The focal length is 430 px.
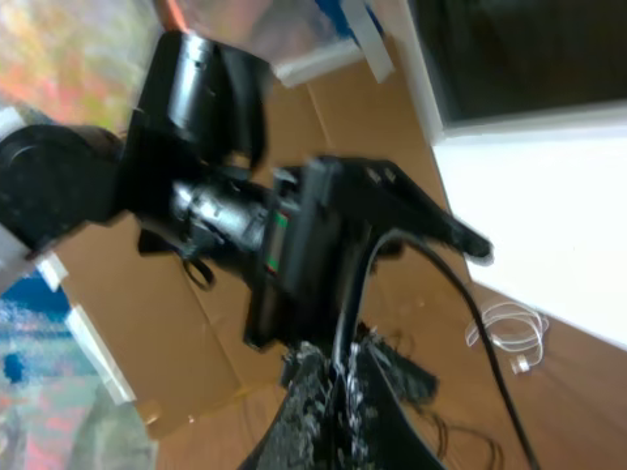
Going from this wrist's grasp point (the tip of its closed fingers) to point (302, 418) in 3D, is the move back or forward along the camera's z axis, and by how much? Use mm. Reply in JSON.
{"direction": "back", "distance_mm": 30}

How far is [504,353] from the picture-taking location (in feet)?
2.456

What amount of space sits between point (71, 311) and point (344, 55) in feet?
2.478

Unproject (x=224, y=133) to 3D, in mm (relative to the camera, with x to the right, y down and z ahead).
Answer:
(-51, -58, 247)

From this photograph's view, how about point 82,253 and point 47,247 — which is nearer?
point 47,247

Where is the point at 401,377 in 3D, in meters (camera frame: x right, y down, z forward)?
(0.046, 0.074, 0.218)

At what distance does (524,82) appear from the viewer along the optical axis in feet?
2.302

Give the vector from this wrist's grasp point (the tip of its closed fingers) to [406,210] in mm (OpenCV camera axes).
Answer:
(35, -44, 82)

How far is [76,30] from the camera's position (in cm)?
75.9

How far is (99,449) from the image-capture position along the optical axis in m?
0.911

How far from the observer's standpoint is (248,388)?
0.957 m

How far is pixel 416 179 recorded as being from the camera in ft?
3.163

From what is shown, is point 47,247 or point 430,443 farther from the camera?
point 430,443

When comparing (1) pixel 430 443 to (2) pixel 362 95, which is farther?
(2) pixel 362 95

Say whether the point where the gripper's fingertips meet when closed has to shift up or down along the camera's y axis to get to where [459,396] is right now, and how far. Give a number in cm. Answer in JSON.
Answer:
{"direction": "down", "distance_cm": 23.4}

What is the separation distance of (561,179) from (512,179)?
11.2 centimetres

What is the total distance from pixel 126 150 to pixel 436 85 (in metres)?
0.853

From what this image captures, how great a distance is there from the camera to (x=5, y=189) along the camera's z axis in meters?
0.222

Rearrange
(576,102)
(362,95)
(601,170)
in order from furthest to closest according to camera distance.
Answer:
(362,95), (576,102), (601,170)

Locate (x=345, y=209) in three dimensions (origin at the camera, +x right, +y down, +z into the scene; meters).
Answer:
(0.014, -0.011, 0.181)

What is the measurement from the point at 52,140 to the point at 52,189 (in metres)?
0.025

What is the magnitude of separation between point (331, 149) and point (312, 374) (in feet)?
2.796

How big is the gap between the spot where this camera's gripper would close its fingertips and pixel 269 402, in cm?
85.6

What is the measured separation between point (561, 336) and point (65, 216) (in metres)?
0.787

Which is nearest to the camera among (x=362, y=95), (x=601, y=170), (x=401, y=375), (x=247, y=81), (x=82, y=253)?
(x=401, y=375)

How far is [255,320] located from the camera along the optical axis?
0.220 metres

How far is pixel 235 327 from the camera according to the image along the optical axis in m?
0.927
